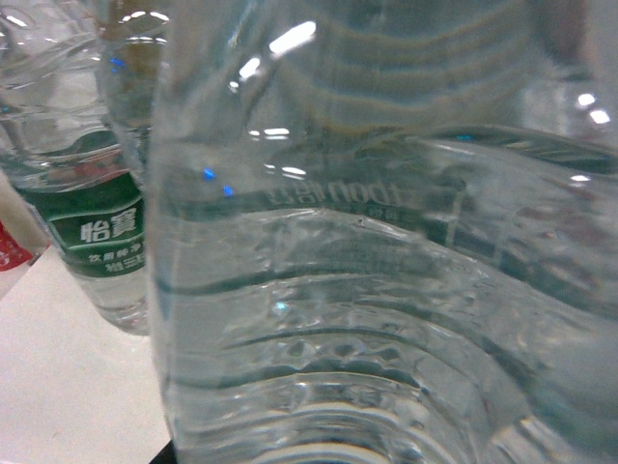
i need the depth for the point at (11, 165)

Roughly 16.2 cm.

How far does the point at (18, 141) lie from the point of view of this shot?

Close to 15.5 cm.

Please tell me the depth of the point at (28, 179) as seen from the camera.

16.3 cm, roughly.

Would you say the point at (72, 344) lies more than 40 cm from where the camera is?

No.

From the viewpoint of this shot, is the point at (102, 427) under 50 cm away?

Yes.

